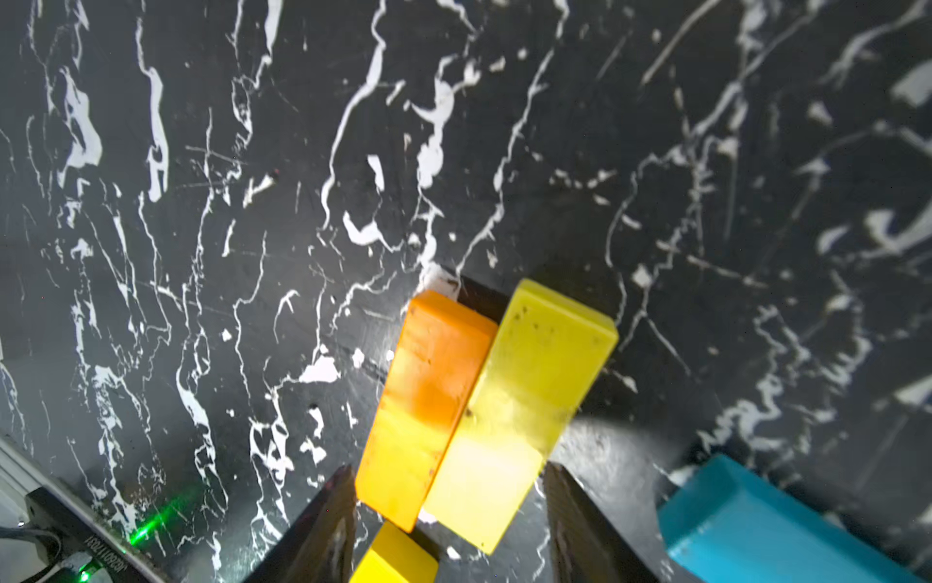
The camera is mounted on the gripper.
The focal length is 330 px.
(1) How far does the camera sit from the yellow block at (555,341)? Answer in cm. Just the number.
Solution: 8.9
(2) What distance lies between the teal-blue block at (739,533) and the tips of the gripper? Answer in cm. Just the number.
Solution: 7.6
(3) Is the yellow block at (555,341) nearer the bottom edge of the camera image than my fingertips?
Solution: no
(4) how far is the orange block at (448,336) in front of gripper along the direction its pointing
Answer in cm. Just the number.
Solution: 2.1
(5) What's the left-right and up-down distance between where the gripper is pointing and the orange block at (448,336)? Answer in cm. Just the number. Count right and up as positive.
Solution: (-0.2, +3.3)
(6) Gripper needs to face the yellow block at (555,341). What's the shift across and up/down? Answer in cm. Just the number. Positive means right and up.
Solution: (+2.7, +3.7)
